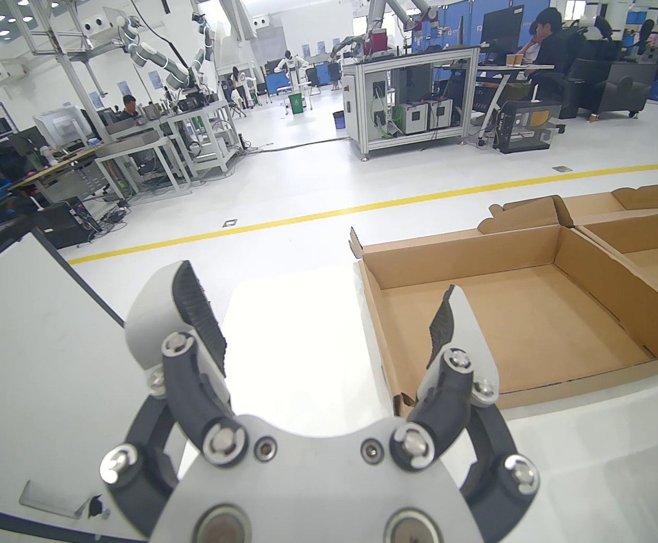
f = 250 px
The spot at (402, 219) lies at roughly 1.88 m from the camera.
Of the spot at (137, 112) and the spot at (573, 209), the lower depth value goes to the spot at (573, 209).
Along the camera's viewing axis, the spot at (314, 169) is 2.98 m out.
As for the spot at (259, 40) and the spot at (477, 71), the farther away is the spot at (259, 40).
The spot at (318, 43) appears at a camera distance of 4.99 m.
